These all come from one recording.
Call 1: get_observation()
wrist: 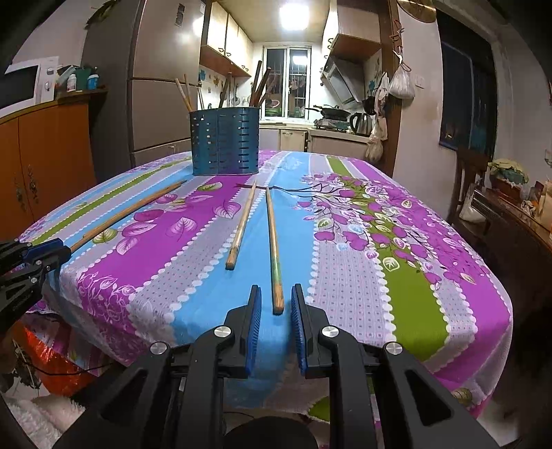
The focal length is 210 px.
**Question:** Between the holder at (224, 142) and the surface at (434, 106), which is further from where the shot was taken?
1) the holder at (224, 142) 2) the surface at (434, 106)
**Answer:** 2)

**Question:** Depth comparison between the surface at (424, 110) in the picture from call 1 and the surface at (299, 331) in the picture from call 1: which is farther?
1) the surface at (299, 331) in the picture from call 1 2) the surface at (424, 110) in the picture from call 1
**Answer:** 2)

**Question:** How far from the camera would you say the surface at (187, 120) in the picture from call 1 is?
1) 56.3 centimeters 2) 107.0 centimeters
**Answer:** 2)

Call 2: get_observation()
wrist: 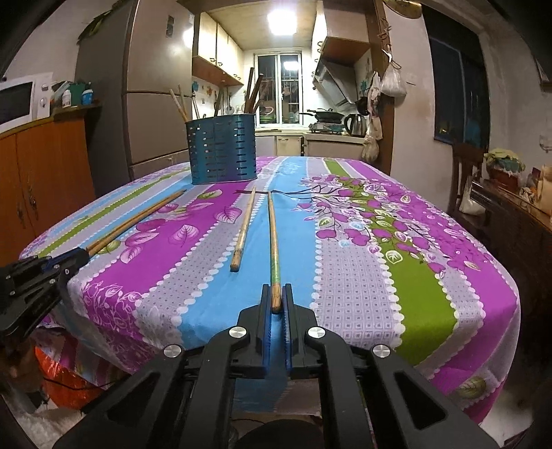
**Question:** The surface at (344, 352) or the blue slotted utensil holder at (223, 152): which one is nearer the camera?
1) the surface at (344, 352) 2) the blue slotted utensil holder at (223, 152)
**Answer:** 1)

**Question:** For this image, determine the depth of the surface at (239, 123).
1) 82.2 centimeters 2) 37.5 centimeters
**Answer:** 2)

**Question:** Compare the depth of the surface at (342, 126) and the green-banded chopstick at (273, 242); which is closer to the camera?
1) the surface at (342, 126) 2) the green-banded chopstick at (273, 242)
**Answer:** 2)

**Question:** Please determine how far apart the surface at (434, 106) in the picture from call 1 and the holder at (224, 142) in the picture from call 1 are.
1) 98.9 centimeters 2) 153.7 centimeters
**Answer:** 2)

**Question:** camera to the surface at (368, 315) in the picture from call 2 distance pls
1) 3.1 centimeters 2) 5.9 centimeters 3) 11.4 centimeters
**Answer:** 3)

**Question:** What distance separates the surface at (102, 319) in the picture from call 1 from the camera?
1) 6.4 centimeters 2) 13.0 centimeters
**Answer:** 2)

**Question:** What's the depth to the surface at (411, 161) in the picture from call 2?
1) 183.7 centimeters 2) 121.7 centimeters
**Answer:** 2)

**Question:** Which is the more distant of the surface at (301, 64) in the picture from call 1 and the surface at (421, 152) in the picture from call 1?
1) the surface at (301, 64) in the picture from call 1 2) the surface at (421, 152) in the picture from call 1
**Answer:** 1)

